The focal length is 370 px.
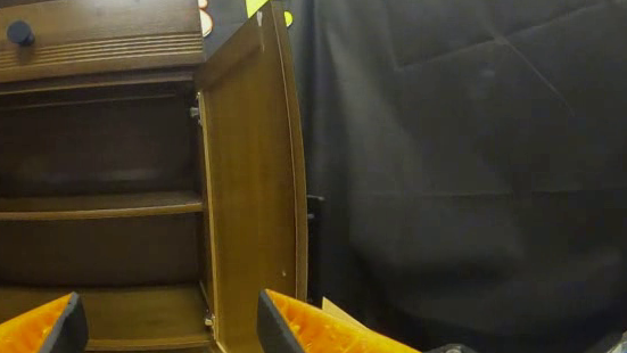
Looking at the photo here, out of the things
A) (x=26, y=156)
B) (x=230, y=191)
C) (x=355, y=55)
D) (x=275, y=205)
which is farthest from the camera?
(x=355, y=55)

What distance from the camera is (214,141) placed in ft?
1.607

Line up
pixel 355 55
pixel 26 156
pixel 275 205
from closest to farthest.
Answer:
pixel 275 205
pixel 26 156
pixel 355 55

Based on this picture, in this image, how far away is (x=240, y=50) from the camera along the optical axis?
352 mm

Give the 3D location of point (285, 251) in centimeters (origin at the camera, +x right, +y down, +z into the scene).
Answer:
(-2.2, 7.4, 31.8)

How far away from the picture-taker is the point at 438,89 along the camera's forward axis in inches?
34.34

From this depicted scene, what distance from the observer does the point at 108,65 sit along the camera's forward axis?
44.5 cm

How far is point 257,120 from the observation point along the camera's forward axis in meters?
0.344

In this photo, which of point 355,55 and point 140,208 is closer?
point 140,208

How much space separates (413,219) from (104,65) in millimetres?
812

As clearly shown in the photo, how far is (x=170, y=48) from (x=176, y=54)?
1.5 centimetres

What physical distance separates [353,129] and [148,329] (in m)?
0.848

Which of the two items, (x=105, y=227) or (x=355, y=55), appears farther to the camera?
(x=355, y=55)

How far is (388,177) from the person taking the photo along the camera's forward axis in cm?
101.3

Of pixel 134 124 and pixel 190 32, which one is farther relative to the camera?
pixel 134 124

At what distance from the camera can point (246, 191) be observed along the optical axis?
394 mm

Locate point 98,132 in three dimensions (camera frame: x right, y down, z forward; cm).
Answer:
(-50.2, -11.3, 74.6)

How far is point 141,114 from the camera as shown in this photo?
78.0 centimetres

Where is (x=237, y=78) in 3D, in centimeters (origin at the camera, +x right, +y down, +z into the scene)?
(-7.9, -12.0, 37.4)

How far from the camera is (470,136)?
805 mm

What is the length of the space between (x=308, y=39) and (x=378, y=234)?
839 millimetres

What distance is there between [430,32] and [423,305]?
2.523 feet

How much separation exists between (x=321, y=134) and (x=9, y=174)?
1026 mm
